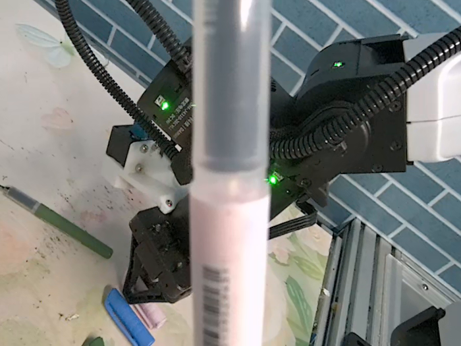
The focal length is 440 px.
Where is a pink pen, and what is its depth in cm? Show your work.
Pixel: (228, 257)
Endpoints: (194, 175), (266, 176)
Span in pixels = √((266 − 194)² + (176 − 175)²) = 72 px
Real span ≈ 1.1 cm
Distance = focal length × real span / span in pixels = 440 × 1.1 / 72 = 6.7 cm
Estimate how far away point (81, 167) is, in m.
0.482
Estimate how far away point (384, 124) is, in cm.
23.9
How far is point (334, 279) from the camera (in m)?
0.594
